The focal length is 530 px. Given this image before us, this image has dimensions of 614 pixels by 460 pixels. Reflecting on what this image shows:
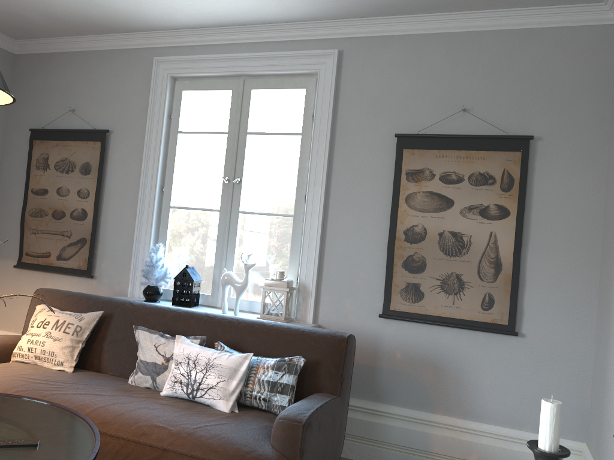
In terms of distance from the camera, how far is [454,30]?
324 centimetres

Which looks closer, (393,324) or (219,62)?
(393,324)

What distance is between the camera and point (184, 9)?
11.5 ft

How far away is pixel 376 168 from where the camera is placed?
11.0 ft

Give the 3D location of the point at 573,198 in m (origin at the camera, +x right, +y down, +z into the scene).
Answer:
(1.48, -0.16, 2.96)

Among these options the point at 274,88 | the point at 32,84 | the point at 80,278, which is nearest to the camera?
the point at 274,88

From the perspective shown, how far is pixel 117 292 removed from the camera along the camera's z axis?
3.96 meters

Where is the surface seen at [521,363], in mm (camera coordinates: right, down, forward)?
(1206, 771, 2983)

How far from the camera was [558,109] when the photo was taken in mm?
3014

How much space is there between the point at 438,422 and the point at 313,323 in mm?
940

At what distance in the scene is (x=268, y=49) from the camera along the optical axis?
367cm

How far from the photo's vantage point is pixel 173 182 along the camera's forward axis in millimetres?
3913

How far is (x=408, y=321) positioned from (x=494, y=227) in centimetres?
74

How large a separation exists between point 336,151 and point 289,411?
1.76m

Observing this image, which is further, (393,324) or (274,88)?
(274,88)

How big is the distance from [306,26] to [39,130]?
7.66ft

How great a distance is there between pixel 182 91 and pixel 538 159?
250 cm

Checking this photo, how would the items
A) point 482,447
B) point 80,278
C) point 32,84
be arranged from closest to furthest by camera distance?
point 482,447 < point 80,278 < point 32,84

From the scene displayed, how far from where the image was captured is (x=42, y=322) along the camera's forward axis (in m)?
3.15

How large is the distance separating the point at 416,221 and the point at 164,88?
6.92ft

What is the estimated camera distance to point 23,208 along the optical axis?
14.1ft

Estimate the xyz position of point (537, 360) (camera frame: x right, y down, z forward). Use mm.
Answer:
(1282, 748, 2957)

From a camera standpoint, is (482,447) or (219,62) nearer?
(482,447)
